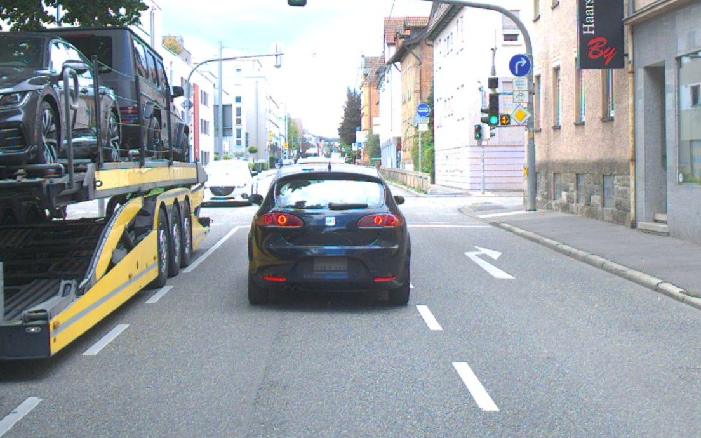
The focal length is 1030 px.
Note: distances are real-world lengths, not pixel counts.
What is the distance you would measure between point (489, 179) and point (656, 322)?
32.8m

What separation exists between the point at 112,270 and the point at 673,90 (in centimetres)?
1145

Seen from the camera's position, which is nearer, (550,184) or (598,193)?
(598,193)

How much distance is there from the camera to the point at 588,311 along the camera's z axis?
34.9ft

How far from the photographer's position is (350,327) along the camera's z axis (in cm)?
951

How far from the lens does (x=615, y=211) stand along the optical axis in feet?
69.9

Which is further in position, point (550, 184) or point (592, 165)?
point (550, 184)

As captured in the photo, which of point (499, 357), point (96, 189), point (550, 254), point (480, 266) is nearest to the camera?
point (499, 357)

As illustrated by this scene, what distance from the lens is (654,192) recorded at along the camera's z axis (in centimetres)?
1909

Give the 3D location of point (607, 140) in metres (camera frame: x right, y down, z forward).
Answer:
(5.51, -1.60, 21.83)

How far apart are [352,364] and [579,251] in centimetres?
930

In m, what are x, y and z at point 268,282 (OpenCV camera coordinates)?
(-0.80, 0.59, 10.19)

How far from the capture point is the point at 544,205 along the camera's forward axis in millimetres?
28059

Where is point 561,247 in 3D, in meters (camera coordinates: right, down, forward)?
(3.63, 0.47, 17.66)

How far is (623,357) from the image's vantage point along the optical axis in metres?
8.28

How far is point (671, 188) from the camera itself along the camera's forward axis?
58.3 ft

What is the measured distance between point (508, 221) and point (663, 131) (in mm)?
5117

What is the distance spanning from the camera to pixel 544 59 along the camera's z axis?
27.8 metres

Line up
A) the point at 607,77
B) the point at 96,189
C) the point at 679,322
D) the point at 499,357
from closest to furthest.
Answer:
the point at 499,357 → the point at 96,189 → the point at 679,322 → the point at 607,77

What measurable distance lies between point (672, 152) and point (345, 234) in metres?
9.48

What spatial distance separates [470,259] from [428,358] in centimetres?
790

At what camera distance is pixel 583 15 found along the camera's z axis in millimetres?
19789

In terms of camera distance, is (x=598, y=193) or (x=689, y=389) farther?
(x=598, y=193)
